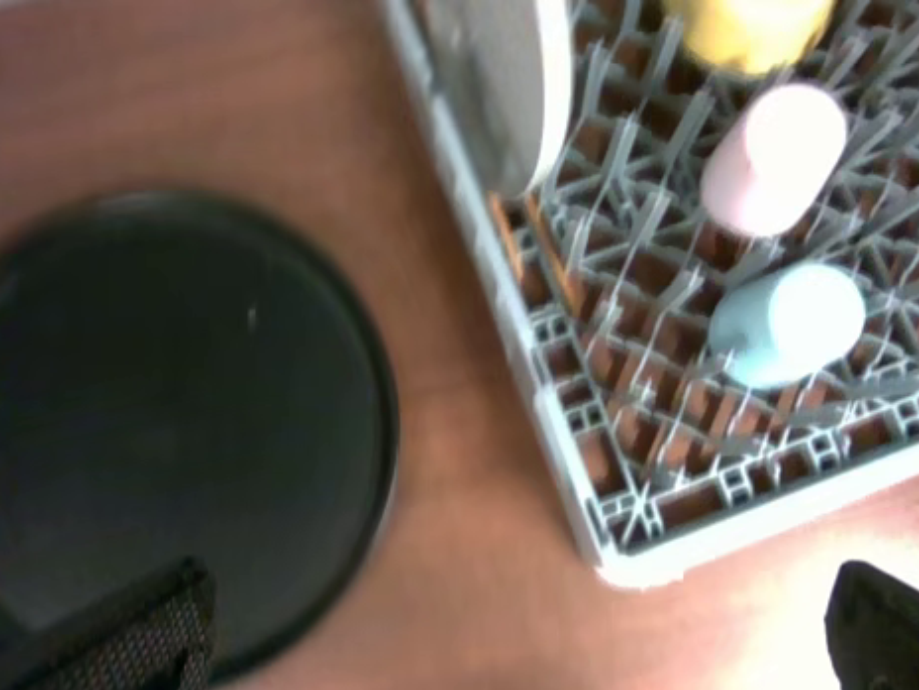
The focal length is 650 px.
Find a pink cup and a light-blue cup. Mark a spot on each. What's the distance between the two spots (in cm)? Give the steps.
Pink cup: at (783, 155), depth ≈ 36.6 cm
Light-blue cup: at (787, 326), depth ≈ 36.7 cm
Gap across the image ≈ 9.7 cm
Depth gap = 36.7 - 36.6 = 0.1 cm
Distance = √(gap across the image² + depth gap²) = √(9.7² + 0.1²) = 9.7 cm
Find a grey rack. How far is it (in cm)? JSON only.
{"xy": [545, 397], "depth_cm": 36.8}
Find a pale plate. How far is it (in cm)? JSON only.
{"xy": [506, 82], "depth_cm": 40.8}
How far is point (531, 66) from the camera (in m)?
0.364
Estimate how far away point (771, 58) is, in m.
0.442
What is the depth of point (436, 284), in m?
0.486
